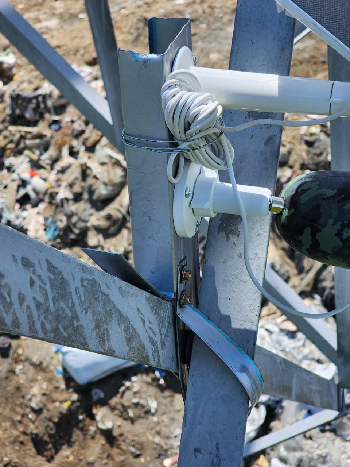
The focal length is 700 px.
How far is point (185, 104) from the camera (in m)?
0.608
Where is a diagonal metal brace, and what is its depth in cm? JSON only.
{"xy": [225, 350], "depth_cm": 68.7}
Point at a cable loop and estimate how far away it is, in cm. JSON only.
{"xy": [194, 124], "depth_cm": 61.5}
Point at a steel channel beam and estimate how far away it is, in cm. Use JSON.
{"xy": [153, 165], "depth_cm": 64.9}
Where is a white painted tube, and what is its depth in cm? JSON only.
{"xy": [266, 92], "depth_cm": 64.1}
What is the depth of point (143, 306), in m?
0.638
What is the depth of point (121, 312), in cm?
60.3
